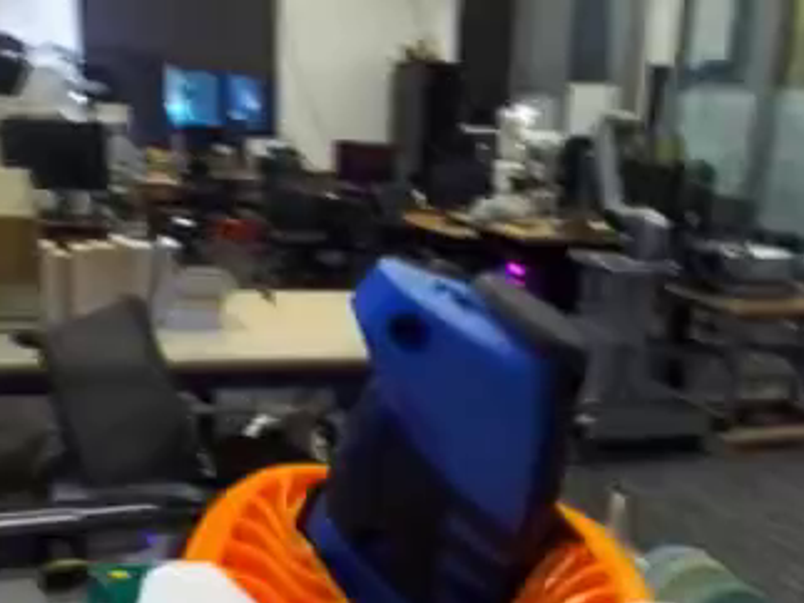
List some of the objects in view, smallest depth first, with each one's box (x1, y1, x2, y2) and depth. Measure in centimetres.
1. black office chair: [25, 302, 321, 491], 171.6 cm
2. wooden desk: [480, 217, 622, 249], 485.2 cm
3. wooden desk: [401, 209, 478, 242], 563.9 cm
4. black office chair: [261, 182, 329, 287], 610.2 cm
5. black office chair: [371, 182, 421, 254], 610.7 cm
6. black computer monitor: [162, 65, 224, 130], 635.9 cm
7. black computer monitor: [224, 75, 269, 135], 647.1 cm
8. black computer monitor: [334, 140, 396, 187], 669.1 cm

